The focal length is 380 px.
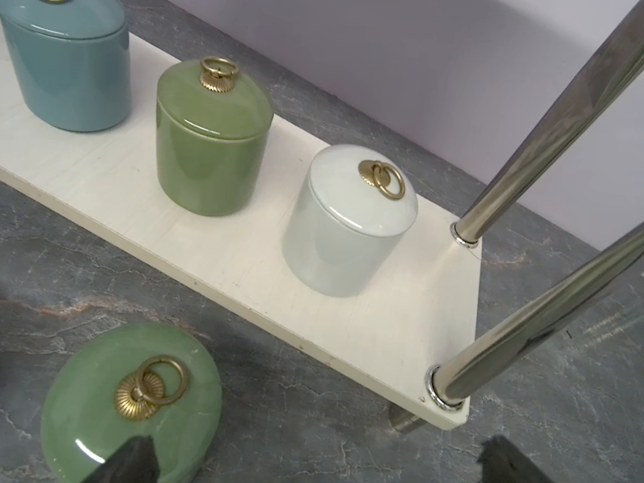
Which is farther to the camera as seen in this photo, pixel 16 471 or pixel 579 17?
pixel 579 17

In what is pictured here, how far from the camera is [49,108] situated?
271 mm

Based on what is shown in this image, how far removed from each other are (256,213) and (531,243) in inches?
16.11

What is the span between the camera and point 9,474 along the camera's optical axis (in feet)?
0.700

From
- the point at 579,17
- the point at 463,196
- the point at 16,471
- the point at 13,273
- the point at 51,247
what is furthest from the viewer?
the point at 463,196

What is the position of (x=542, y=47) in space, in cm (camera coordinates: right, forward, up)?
(26.1, 45.7, 21.4)

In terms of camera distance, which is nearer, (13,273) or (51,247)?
(13,273)

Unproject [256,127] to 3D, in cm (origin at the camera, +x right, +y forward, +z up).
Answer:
(-4.2, 24.5, 6.9)

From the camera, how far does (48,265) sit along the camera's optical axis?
0.289 meters

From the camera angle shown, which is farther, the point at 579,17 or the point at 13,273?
the point at 579,17

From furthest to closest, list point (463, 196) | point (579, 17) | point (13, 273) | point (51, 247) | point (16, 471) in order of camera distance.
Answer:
point (463, 196) → point (579, 17) → point (51, 247) → point (13, 273) → point (16, 471)

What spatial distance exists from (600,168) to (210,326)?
0.528 meters

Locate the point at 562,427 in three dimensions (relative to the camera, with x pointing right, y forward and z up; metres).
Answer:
(0.230, 0.367, -0.167)

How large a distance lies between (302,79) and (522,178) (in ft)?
1.229

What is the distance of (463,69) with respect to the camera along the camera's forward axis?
49.7 centimetres

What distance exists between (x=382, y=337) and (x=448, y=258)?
0.116m

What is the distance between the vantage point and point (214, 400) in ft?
0.632

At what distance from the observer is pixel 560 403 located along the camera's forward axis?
15.11 inches

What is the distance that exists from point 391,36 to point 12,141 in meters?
0.433

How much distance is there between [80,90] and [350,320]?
24.5 centimetres

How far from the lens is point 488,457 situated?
0.304 ft

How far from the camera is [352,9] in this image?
0.501 metres

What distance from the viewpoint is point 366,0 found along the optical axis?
490mm
